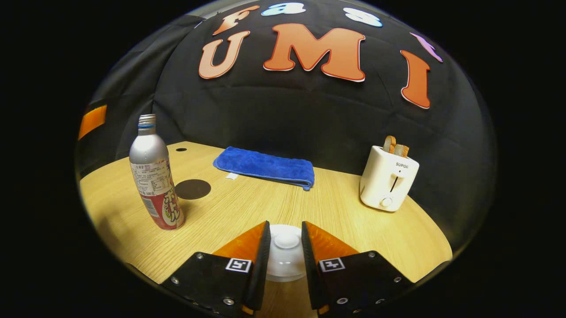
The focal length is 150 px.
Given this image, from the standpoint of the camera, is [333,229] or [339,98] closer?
[333,229]

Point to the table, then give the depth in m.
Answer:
(345,221), 0.263 m

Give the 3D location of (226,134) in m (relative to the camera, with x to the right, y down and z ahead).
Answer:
(-0.260, -0.146, 0.586)

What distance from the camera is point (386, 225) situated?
0.23 m

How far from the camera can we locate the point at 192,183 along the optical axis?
0.32m

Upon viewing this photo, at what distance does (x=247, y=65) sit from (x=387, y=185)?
2.152 feet

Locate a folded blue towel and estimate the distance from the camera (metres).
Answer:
(265,167), 0.452 metres

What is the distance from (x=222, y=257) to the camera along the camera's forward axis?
0.211 ft

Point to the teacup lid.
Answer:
(286, 252)

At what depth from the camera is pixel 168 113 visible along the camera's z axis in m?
0.63

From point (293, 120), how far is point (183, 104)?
63.7cm

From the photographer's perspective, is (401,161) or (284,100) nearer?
(401,161)

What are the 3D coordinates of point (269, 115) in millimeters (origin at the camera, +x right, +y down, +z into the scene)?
(-56, -203, 501)

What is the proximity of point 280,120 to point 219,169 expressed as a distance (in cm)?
29.1

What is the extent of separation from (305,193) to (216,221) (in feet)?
0.78

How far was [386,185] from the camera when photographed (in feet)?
0.89

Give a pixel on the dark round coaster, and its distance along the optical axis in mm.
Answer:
[193, 189], 297 mm

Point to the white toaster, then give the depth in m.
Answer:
(388, 179), 0.266 m

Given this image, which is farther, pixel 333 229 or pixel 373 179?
pixel 373 179

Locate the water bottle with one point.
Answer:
(155, 176)

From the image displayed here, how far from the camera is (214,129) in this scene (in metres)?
0.59

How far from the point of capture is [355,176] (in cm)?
50.6

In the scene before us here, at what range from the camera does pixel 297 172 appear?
0.44 m
